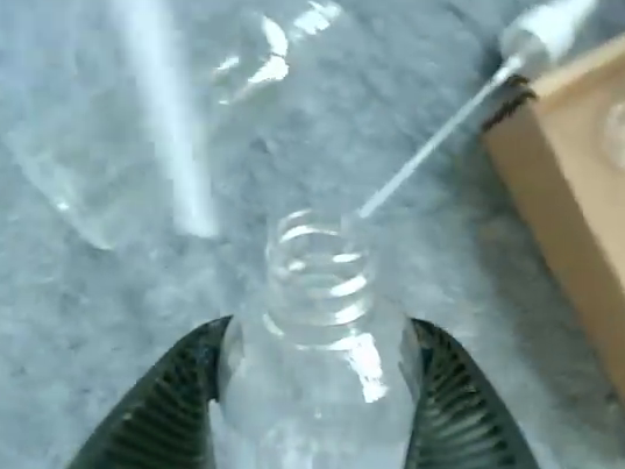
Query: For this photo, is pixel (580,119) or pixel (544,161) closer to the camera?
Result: Pixel (544,161).
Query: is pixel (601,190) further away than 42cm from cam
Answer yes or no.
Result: No.
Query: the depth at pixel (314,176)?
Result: 19.6cm.
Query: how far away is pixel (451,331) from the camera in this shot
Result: 19.4cm.
